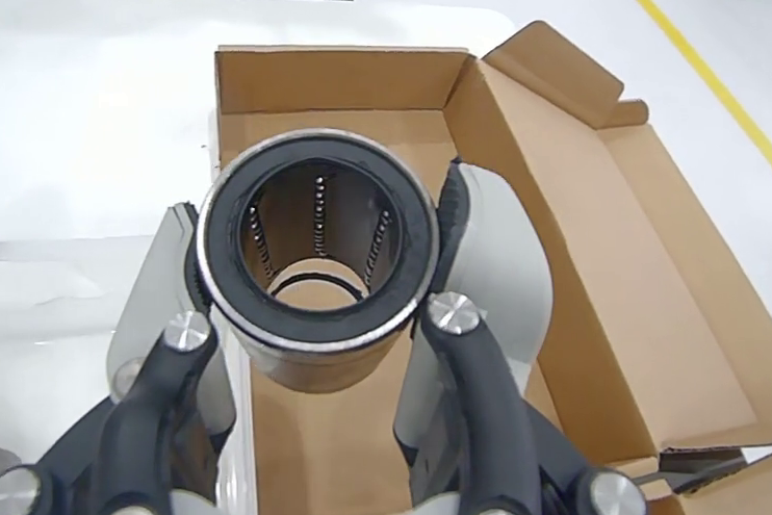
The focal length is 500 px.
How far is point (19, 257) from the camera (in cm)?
23.6
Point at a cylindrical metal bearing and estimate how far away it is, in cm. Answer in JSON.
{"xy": [329, 196], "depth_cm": 12.4}
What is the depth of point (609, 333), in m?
0.29
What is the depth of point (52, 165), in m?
0.38
